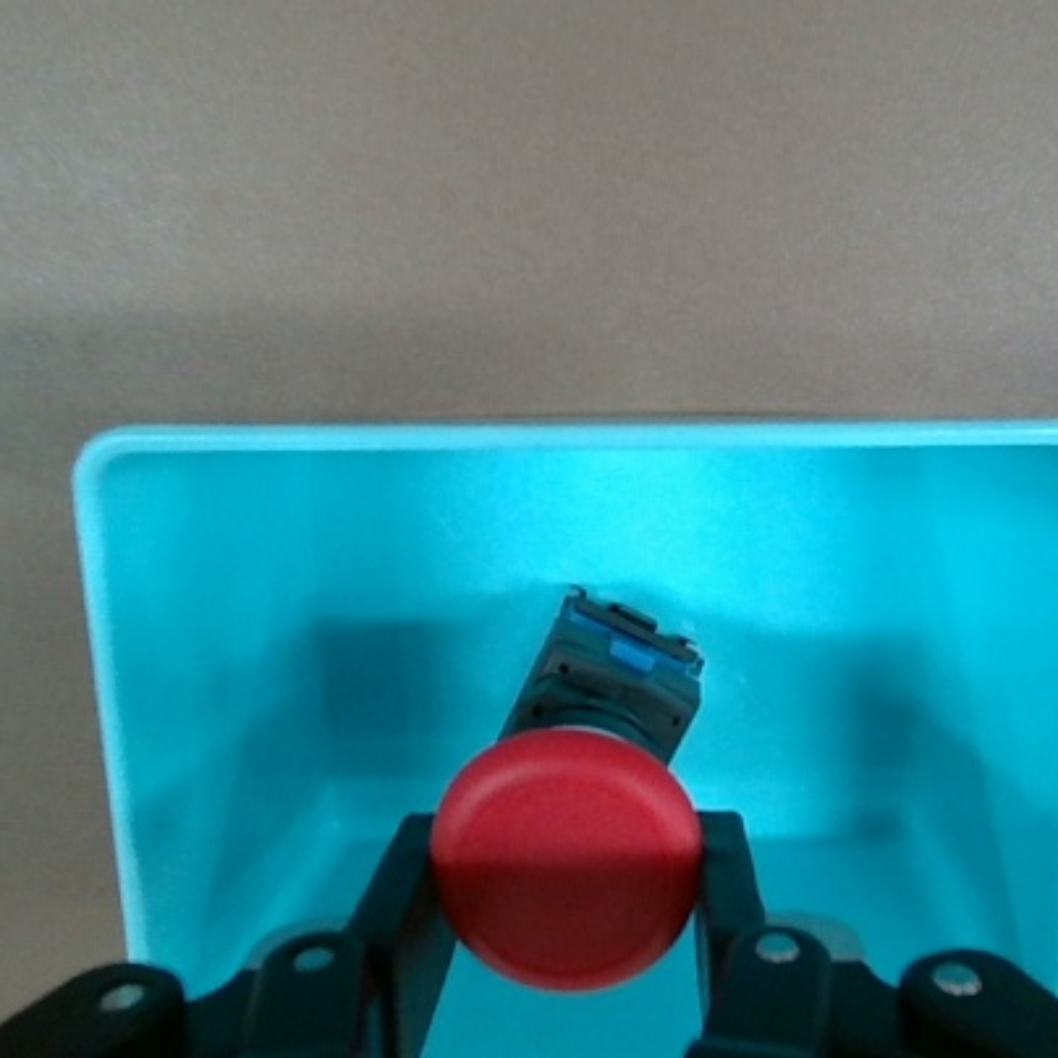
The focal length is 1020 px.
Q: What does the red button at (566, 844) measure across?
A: roughly 3.7 centimeters
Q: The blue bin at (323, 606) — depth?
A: roughly 21.7 centimeters
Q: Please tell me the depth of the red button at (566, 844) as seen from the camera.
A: roughly 14.0 centimeters
